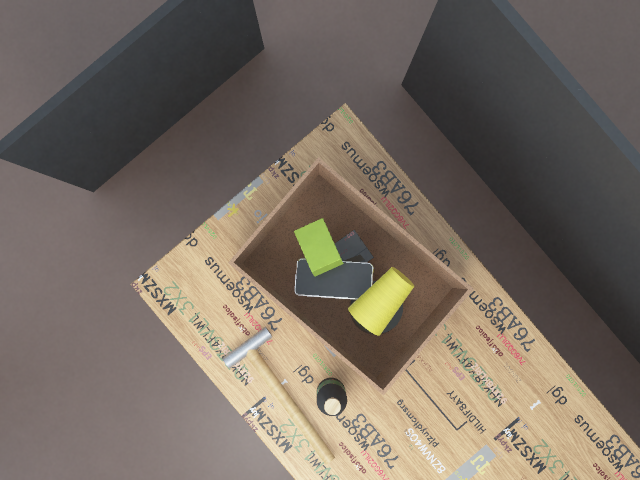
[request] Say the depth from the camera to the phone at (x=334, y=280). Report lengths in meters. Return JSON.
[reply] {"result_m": 1.92}
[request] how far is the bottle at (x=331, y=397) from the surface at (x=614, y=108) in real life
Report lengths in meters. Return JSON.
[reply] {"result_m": 1.33}
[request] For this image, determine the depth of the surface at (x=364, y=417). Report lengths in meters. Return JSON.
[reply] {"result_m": 2.06}
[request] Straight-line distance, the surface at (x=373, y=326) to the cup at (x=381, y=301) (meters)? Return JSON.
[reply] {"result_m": 0.05}
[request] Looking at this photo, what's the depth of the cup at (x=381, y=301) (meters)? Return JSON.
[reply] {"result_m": 1.84}
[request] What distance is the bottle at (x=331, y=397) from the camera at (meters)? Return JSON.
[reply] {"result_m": 1.85}
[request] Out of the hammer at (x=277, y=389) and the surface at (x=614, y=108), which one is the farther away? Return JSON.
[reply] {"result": "surface at (x=614, y=108)"}
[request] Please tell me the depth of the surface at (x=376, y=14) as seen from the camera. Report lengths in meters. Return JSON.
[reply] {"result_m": 2.71}
